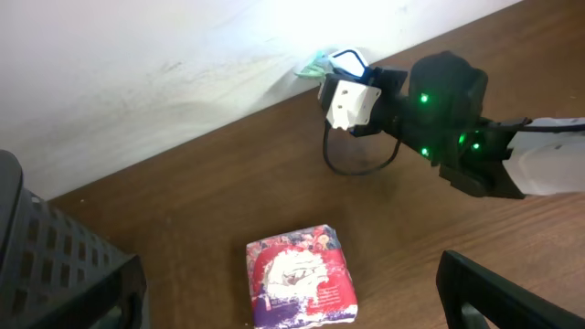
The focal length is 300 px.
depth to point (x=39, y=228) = 30 cm
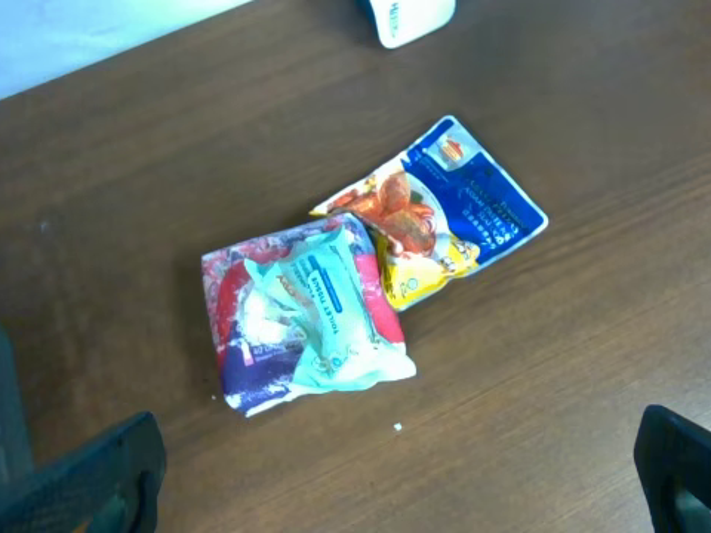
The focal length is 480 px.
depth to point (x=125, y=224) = 47 cm
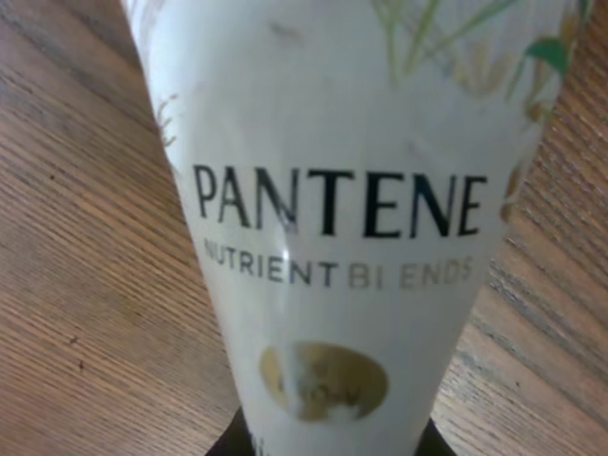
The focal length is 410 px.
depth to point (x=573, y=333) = 10 cm
